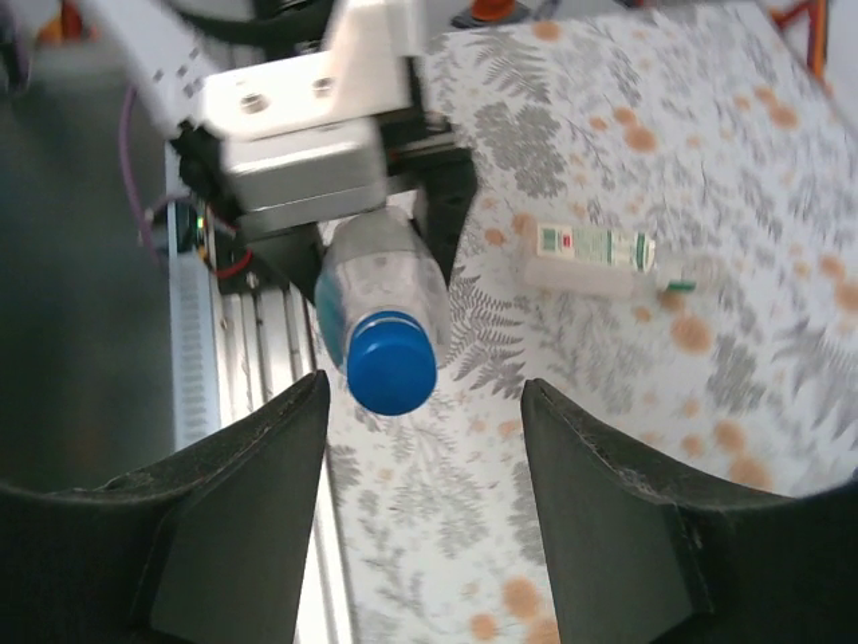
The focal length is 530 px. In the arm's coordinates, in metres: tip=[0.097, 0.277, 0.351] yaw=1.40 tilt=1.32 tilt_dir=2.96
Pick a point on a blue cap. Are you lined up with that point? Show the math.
Blue cap: at (390, 362)
Spot straight below the gripper: (416, 515)
Error right in the image ≈ -0.011 m
Error up in the image ≈ 0.014 m
Image right, in the arm's axes = (cos(yaw), sin(yaw)) = (cos(1.40), sin(1.40)) = (0.170, 0.985)
Image up, in the arm's axes = (-sin(yaw), cos(yaw)) = (-0.985, 0.170)
Move = error right × image right + error up × image up = -0.011 × (0.170, 0.985) + 0.014 × (-0.985, 0.170) = (-0.016, -0.008) m
New position = tip + move = (0.097, 0.277) + (-0.016, -0.008) = (0.081, 0.269) m
Distance to move = √((-0.016)² + (-0.008)²) = 0.018 m
Lined up (within 0.02 m)? 0.018 < 0.02, so yes
